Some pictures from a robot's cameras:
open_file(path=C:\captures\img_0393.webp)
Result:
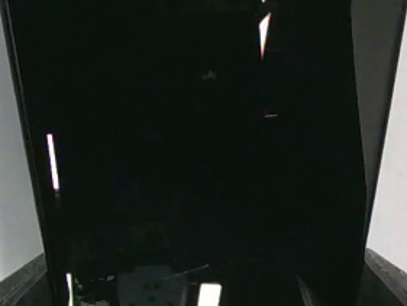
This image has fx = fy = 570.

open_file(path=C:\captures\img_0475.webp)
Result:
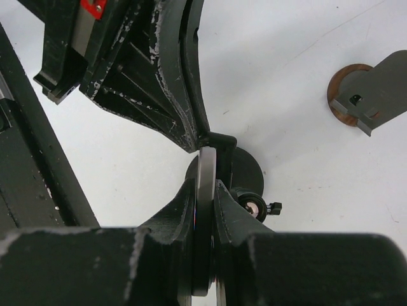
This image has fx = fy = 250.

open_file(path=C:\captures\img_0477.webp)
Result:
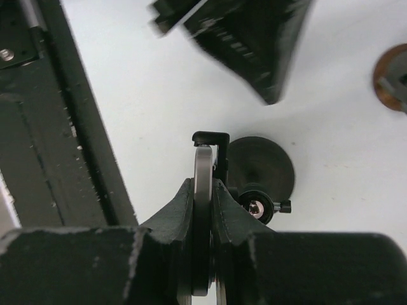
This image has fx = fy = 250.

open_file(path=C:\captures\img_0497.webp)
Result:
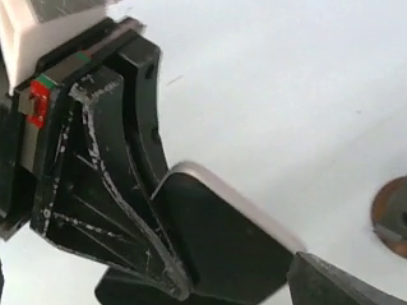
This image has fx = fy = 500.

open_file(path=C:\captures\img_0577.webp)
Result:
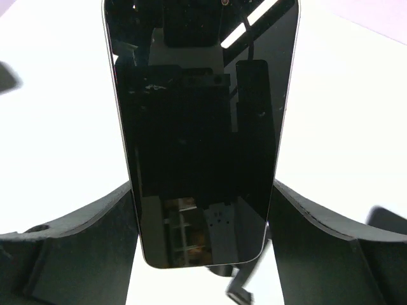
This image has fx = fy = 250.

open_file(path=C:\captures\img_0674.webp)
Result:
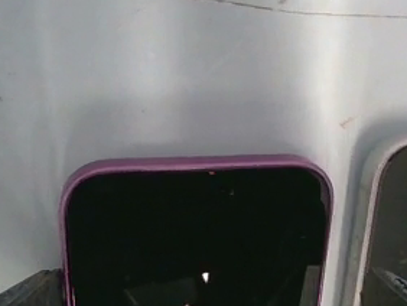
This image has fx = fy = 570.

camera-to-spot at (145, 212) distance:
5.7 inches
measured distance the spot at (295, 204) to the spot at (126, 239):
1.8 inches
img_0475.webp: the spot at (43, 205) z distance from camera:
13.8 inches
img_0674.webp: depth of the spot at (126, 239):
5.7 inches
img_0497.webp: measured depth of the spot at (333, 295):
4.6 inches
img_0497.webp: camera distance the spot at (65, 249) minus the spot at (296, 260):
3.8 inches
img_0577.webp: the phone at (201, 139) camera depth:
4.3 inches
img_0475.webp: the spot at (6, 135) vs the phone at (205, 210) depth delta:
9.5 inches
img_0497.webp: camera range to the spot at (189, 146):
22.7 inches
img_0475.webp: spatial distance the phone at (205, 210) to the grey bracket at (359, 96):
12.3 inches
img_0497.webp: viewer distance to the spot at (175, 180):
8.5 inches
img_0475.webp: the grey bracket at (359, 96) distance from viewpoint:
12.7 inches
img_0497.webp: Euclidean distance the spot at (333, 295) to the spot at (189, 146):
18.3 inches
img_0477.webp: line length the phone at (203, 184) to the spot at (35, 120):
13.2 inches
